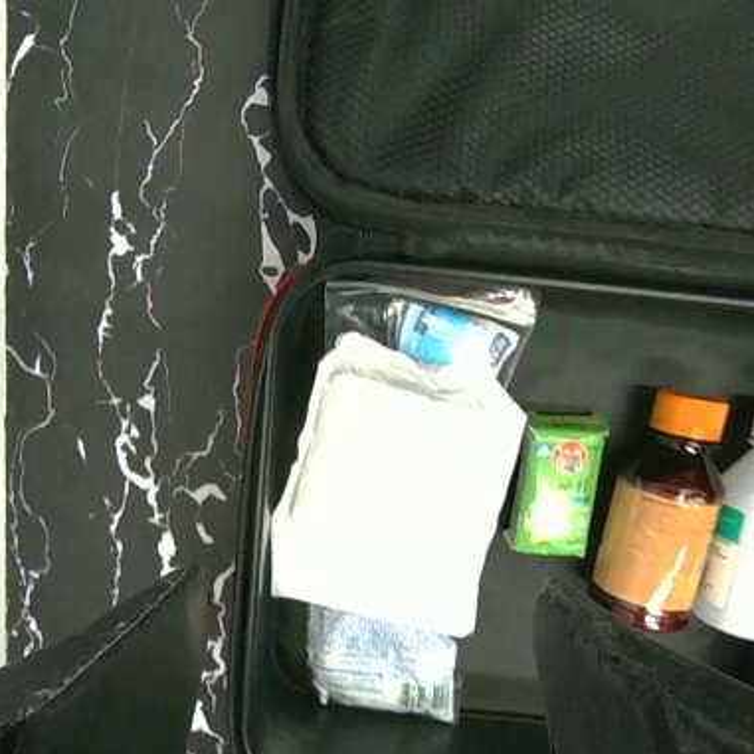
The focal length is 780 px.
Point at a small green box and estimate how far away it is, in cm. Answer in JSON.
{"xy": [563, 446], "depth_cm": 32.9}
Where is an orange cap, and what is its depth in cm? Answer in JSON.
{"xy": [681, 414], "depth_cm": 31.6}
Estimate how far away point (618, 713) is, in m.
0.09
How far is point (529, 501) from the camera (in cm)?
33.6
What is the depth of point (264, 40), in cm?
31.6
